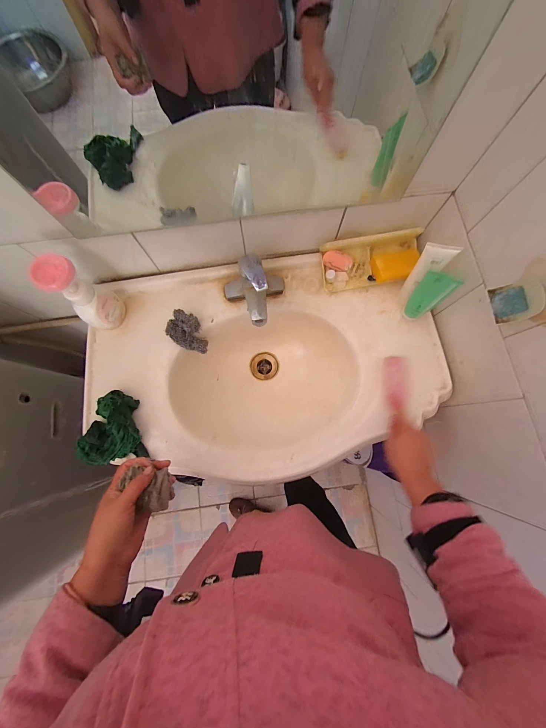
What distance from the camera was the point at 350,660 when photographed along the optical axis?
16.1cm

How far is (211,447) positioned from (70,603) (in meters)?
0.289

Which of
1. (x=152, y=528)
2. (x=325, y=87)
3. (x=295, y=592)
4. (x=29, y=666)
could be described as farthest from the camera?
(x=152, y=528)

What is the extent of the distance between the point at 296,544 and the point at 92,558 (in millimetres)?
244

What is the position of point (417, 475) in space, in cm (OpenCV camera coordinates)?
(21.9, 16.9, 39.9)

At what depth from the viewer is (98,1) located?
51.8 cm

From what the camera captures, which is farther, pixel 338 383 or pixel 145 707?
pixel 338 383

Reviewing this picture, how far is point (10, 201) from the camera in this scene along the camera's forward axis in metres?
0.404

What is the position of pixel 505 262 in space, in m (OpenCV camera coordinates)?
(0.367, -0.160, 0.417)

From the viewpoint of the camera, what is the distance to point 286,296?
0.615 m

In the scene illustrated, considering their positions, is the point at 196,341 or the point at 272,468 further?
the point at 196,341

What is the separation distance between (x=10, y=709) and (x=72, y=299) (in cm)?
52.8

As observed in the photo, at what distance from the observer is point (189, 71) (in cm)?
70.7

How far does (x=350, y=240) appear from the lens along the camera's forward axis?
552mm

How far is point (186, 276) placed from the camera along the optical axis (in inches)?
24.33

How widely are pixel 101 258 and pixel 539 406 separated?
0.834 meters

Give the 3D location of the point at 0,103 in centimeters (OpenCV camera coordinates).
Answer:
(-68.1, -65.1, 66.0)

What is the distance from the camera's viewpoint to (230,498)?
50.71 inches

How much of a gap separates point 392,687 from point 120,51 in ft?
3.318

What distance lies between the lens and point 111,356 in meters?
0.595

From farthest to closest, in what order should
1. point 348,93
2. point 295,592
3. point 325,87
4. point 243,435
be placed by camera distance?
1. point 348,93
2. point 325,87
3. point 243,435
4. point 295,592

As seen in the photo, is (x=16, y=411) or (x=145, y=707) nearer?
(x=145, y=707)

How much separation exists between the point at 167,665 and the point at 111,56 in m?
0.964
